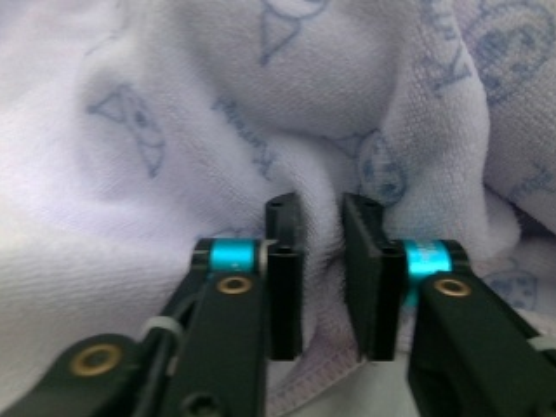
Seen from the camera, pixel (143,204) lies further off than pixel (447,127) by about 4 centimeters.
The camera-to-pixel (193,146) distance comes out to 11 centimeters.
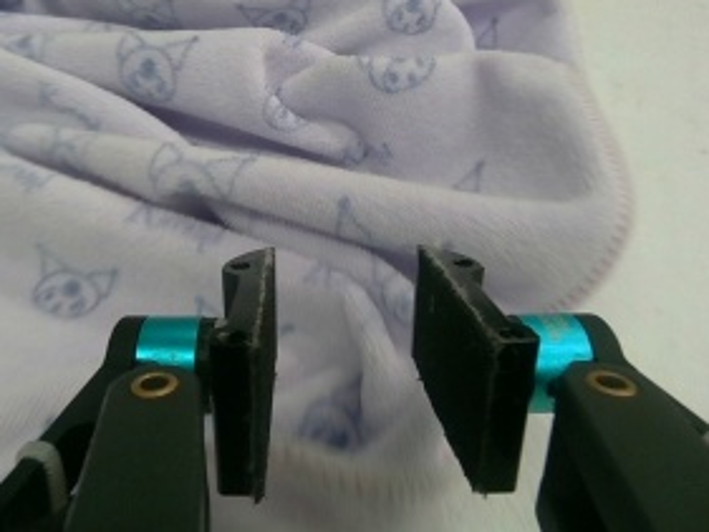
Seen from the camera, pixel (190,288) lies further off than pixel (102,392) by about 7 centimeters.
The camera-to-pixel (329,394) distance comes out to 12 centimeters.
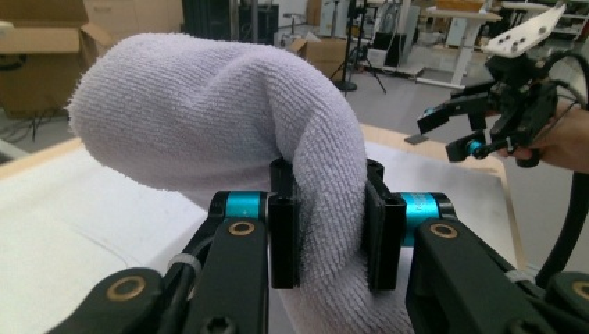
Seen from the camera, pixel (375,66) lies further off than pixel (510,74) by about 289 centimeters.
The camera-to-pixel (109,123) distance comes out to 9 centimeters.
